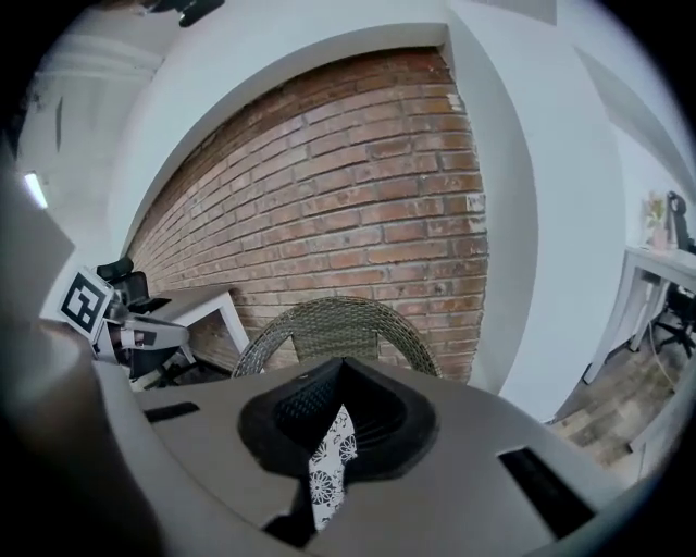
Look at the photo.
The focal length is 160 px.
What's the camera depth reading for the point at column 333, row 311? I need it in centimeters. No need to be exact.

Depth: 51 centimeters.

How much distance separates the camera from the point at column 463, row 262? I need it in centimeters. No need to be exact.

42 centimeters.

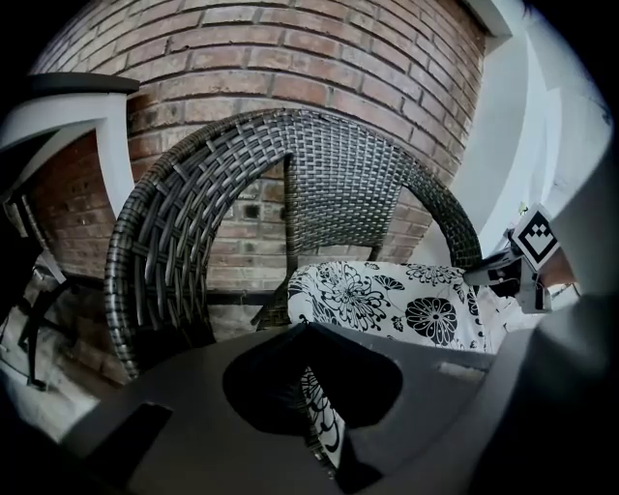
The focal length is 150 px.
What's the camera depth reading for the point at column 245, row 210? I need it in centimeters. No need to be exact.

Depth: 37 centimeters.

How much distance separates the camera from the point at column 218, row 248? I need it in centimeters. No need to be exact.

43 centimeters.

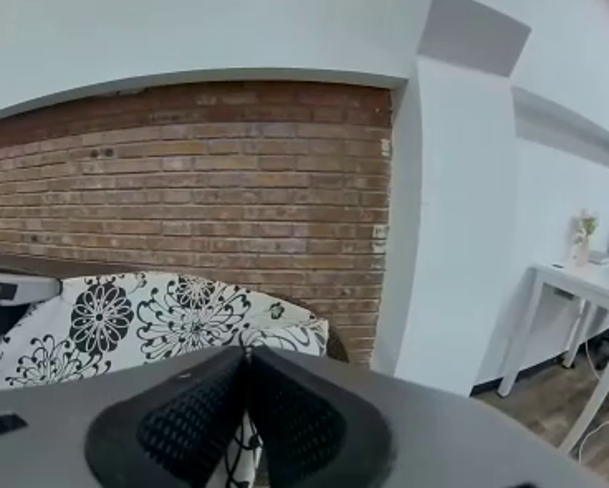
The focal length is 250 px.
What's the camera depth reading for the point at column 113, row 58? I need it in centimeters. No need to be exact.

Depth: 55 centimeters.

How much distance separates the camera from the point at column 206, row 229? I need it in centimeters. No need to be exact.

86 centimeters.

